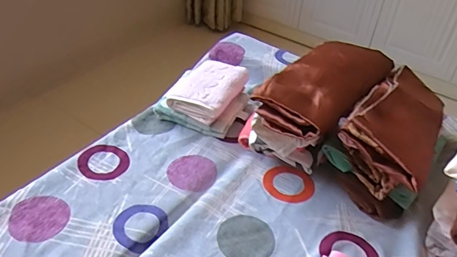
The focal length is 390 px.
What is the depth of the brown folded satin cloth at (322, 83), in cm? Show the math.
Edges: (268, 128), (377, 50)
Real size ≈ 24.9 cm
Size in the image = √((377 - 268)² + (128 - 50)²) = 134 px
Depth = focal length · real size / size in the image = 390 · 24.9 / 134 = 72.5 cm
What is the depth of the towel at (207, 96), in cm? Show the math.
Edges: (239, 66), (191, 118)
Real size ≈ 15.6 cm
Size in the image = √((239 - 191)² + (118 - 66)²) = 71 px
Depth = focal length · real size / size in the image = 390 · 15.6 / 71 = 85.7 cm
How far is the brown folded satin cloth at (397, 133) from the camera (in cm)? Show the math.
Edges: (438, 98), (358, 179)
Real size ≈ 20.4 cm
Size in the image = √((438 - 358)² + (179 - 98)²) = 114 px
Depth = focal length · real size / size in the image = 390 · 20.4 / 114 = 69.8 cm
